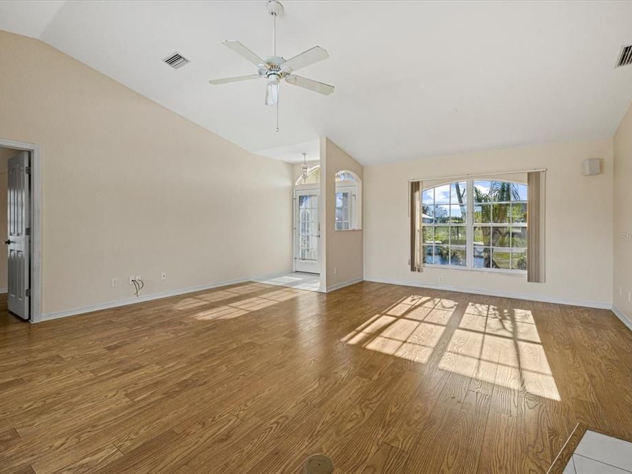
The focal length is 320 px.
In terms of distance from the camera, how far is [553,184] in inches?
205

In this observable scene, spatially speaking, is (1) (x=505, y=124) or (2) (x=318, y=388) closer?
(2) (x=318, y=388)

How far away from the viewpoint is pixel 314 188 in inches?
317

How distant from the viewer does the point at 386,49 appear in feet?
11.5

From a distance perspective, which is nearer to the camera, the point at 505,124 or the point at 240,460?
the point at 240,460

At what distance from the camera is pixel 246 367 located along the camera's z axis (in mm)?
2782

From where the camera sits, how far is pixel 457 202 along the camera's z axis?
6164 millimetres

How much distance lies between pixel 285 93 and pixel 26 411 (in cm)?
437

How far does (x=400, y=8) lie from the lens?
298 cm

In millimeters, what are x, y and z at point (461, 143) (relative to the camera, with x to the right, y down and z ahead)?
(2529, -1635, 5584)

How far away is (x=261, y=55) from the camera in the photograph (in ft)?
12.4

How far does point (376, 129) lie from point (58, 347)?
5.25 meters

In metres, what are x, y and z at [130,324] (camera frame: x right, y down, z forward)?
(-2.36, 1.11, 3.93)

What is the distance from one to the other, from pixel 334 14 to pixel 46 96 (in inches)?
150

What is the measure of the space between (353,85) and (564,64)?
2323mm

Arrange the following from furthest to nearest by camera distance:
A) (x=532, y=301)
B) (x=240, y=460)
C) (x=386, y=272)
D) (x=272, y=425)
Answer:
1. (x=386, y=272)
2. (x=532, y=301)
3. (x=272, y=425)
4. (x=240, y=460)

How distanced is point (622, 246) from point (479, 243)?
76.2 inches

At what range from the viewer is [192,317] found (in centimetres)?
425

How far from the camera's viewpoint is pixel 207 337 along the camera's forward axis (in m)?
3.50

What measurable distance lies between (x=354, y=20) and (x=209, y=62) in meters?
1.92

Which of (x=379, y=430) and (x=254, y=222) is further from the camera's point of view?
(x=254, y=222)

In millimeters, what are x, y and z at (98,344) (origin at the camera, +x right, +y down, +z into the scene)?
(-2305, 1135, 3264)

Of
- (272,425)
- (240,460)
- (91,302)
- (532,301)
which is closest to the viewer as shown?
(240,460)
